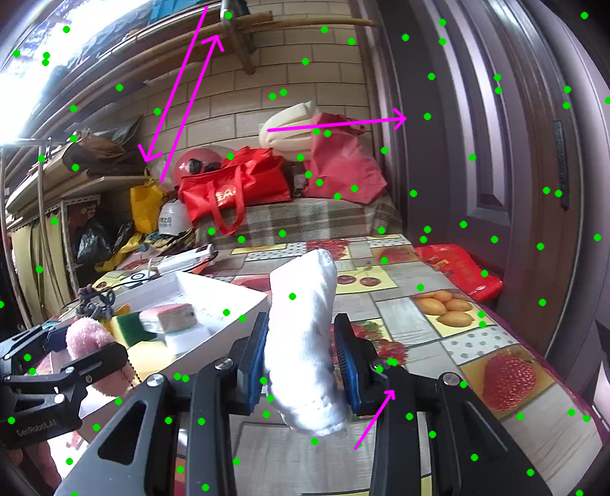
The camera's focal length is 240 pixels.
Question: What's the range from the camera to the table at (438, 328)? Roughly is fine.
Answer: 25 centimetres

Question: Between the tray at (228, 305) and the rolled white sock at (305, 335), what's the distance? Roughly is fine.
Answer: 30 centimetres

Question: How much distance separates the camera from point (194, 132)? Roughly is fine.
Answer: 99 centimetres

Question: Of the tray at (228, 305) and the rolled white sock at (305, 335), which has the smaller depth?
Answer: The rolled white sock

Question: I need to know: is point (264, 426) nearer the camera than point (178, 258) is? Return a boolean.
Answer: True

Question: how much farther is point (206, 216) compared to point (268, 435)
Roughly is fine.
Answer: 64 centimetres

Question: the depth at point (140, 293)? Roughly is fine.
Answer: 36 centimetres

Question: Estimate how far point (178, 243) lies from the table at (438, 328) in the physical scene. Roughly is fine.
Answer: 91 centimetres

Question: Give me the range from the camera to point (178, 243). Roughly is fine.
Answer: 86 centimetres

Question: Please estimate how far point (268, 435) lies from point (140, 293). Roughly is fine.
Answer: 35 centimetres

